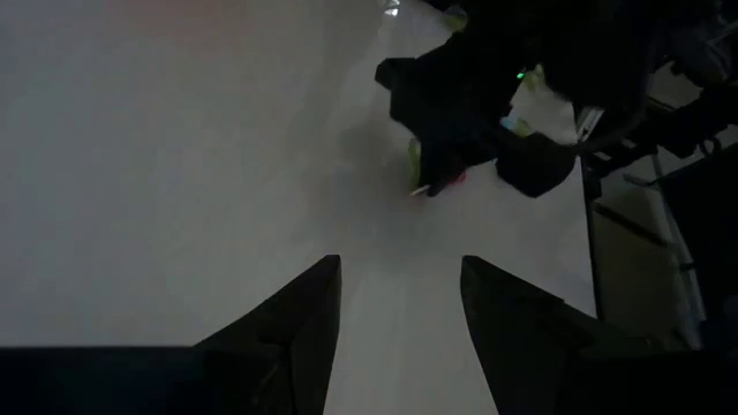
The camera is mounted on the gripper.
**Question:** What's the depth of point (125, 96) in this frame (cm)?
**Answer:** 29

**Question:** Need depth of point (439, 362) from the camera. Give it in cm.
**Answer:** 31

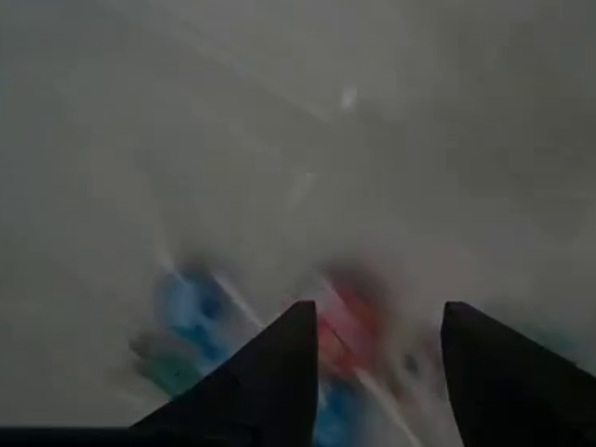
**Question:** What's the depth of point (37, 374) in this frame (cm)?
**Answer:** 25

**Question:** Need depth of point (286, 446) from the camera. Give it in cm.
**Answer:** 7

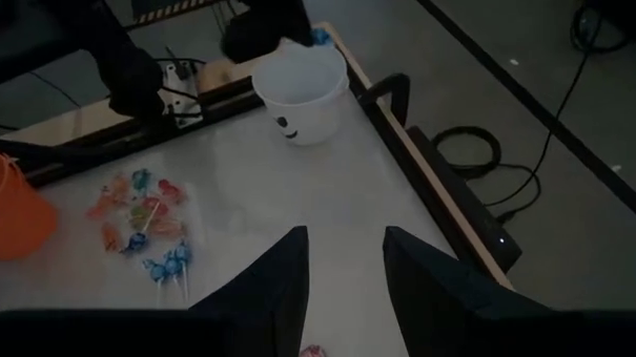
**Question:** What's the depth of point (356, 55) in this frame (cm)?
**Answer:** 198

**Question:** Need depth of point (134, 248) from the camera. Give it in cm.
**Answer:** 52

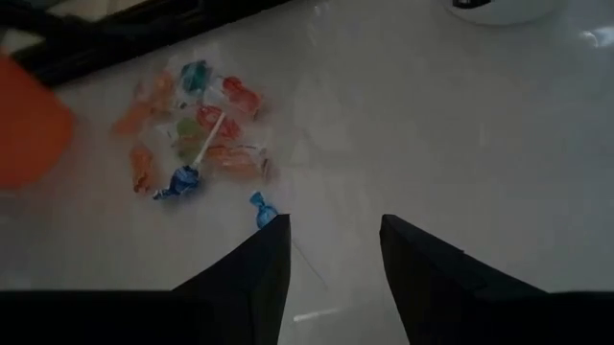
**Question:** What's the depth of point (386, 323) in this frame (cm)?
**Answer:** 20

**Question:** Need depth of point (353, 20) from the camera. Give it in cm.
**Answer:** 32

